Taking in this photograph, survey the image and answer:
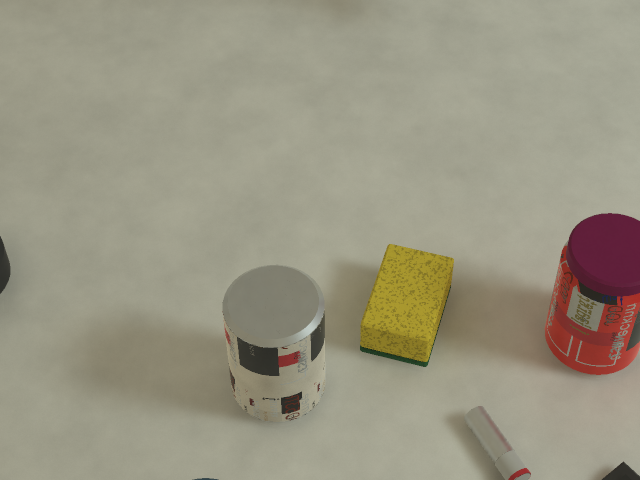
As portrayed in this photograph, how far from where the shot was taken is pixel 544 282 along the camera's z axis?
104.7 centimetres

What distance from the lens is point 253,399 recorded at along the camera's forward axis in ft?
3.087

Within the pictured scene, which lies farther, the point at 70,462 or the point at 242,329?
the point at 70,462

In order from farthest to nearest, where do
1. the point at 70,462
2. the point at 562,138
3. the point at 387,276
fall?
1. the point at 562,138
2. the point at 387,276
3. the point at 70,462

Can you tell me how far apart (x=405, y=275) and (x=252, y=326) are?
16.9 centimetres

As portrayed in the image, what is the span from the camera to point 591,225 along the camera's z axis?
3.058 feet

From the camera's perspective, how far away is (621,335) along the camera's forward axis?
94.1 cm

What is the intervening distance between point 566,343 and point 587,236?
0.094 metres

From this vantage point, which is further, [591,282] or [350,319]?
[350,319]

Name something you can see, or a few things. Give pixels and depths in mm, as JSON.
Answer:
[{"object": "battery", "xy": [496, 445], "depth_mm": 928}, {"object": "sponge", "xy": [406, 305], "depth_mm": 985}]

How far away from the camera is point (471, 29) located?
124.9 centimetres

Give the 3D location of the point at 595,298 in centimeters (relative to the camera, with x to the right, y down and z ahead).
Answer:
(20.1, 4.3, 91.2)

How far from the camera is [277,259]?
106.5cm

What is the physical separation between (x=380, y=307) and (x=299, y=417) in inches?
4.22

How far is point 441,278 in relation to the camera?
1001 mm

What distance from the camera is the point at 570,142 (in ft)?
3.770

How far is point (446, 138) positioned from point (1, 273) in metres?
0.418

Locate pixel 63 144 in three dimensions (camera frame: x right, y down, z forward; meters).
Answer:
(-0.237, -0.088, 1.153)
